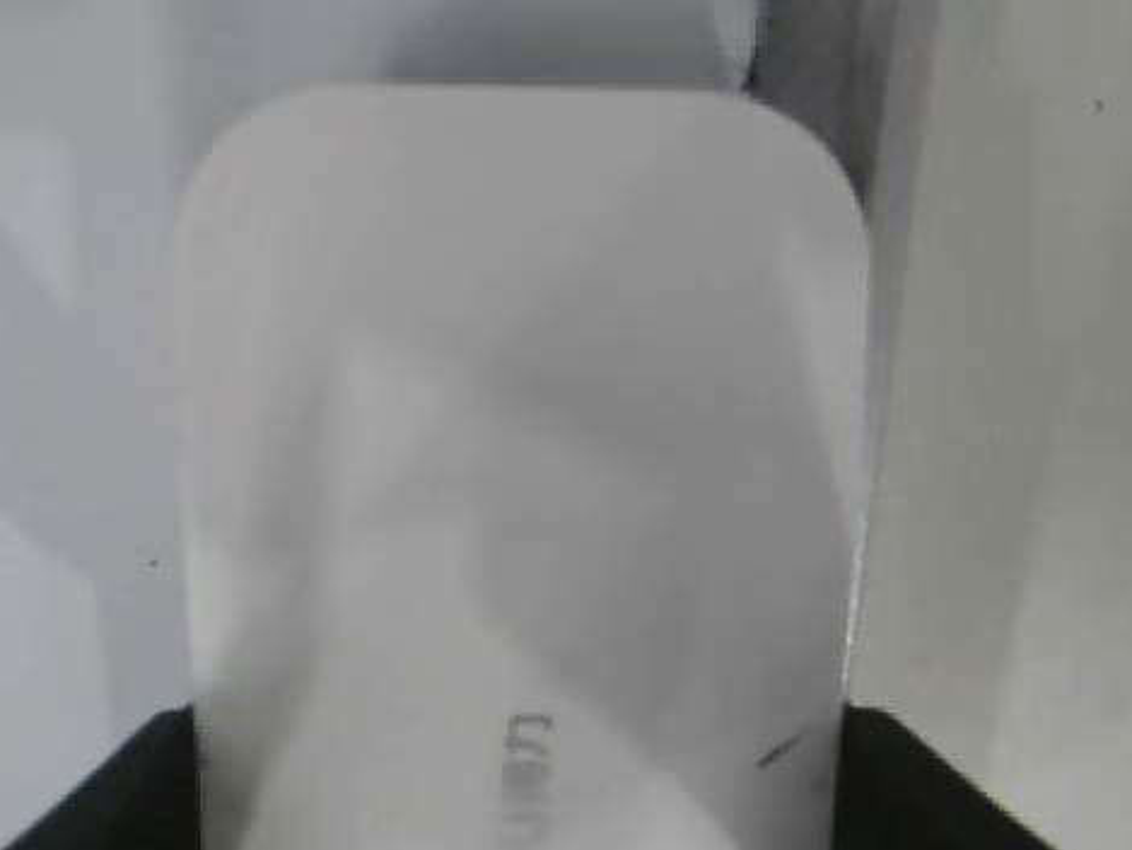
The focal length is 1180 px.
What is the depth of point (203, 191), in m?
0.100
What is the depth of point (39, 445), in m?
0.137
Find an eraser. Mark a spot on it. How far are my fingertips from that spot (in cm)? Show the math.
Where the fingertips would meet: pixel (515, 783), depth ≈ 12.1 cm
Eraser: pixel (524, 484), depth ≈ 10.3 cm
Forward = object depth - fingertip depth = 10.3 - 12.1 = -1.8 cm
Right of the fingertips ≈ 0.1 cm
Down from the fingertips ≈ -3.0 cm
Total distance = √(forward² + right² + down²) = √((-1.8)² + 0.1² + (-3.0)²) = 3.5 cm
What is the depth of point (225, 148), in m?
0.099
